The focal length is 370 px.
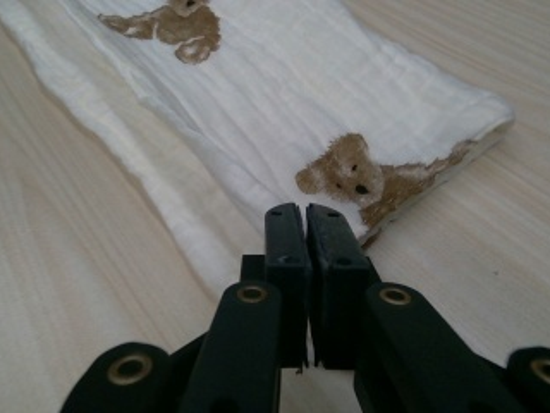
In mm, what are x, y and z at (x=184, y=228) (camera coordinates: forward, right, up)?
(143, -35, -8)

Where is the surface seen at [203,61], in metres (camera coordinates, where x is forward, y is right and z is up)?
(0.191, -0.037, 0.075)

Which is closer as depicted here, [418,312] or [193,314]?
[418,312]

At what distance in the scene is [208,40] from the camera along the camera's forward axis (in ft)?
0.648

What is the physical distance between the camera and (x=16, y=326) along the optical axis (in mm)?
126

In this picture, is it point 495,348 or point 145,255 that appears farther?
point 145,255

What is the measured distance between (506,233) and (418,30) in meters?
0.123

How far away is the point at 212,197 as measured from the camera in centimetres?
14.9

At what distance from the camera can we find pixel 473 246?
0.445ft

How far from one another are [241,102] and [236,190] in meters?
0.053

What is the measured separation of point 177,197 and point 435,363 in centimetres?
11.8

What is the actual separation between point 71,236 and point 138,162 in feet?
0.133

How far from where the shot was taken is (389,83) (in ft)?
0.586

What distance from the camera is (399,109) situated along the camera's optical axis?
0.170 metres

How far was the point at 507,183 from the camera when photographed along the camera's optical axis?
0.150m

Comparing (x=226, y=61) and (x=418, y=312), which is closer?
(x=418, y=312)

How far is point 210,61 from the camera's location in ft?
0.625
